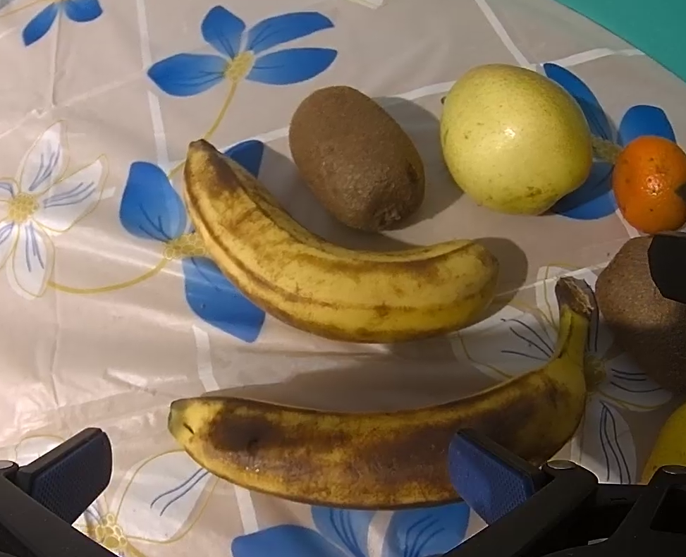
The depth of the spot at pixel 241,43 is 28 cm.
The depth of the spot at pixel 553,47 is 26 cm.
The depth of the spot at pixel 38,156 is 27 cm.
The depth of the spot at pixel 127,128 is 27 cm.
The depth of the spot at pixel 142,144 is 26 cm.
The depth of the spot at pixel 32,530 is 6 cm.
